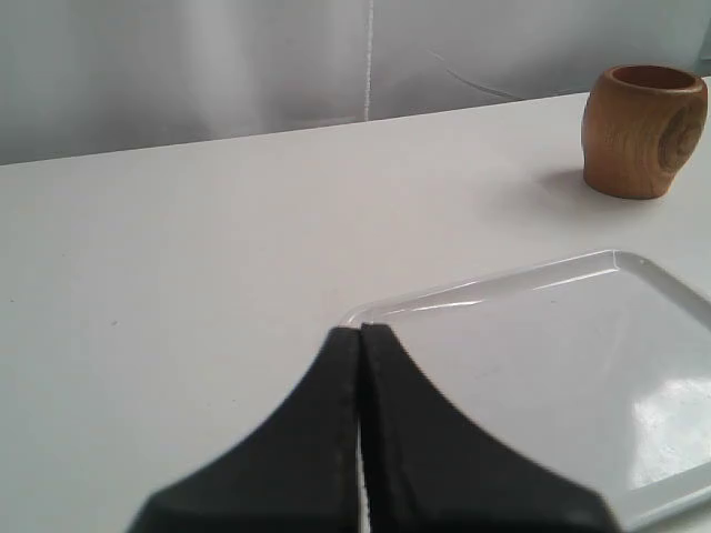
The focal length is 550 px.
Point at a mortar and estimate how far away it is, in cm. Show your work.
Pixel: (644, 130)
Endpoints: (628, 198), (654, 66)
Apparent size = √((654 - 628)² + (198 - 66)²) = 135 px
Real size ≈ 11.5 cm
Distance = focal length · real size / apparent size = 550 · 11.5 / 135 = 46.9 cm
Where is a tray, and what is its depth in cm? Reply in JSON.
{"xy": [578, 368], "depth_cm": 32.7}
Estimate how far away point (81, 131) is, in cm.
68.8
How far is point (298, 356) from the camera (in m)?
0.371
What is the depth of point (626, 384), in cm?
31.7
